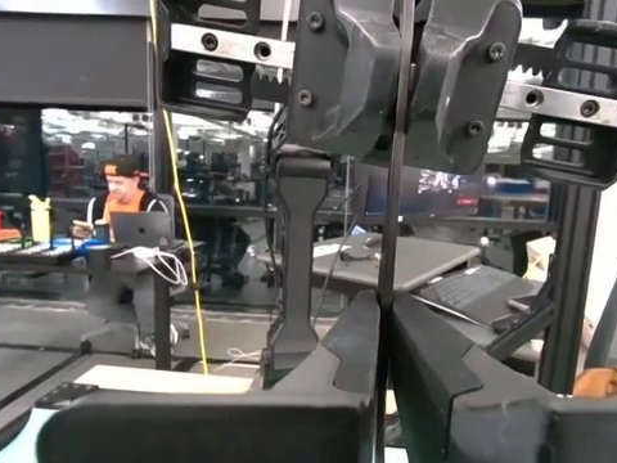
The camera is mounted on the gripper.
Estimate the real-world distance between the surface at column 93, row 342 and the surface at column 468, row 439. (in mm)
About 3201 millimeters apart.
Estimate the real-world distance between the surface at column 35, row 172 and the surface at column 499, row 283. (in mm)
About 3738 millimeters apart.
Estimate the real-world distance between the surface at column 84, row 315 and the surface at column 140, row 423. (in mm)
About 3805 millimeters apart.
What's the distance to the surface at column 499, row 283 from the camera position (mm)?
I'd say 1091 millimeters.
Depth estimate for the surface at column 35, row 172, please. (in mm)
It's about 3558 millimeters away.
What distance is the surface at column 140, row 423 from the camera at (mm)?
Estimated at 36 millimeters.
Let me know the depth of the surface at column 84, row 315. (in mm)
3365 millimeters, roughly.
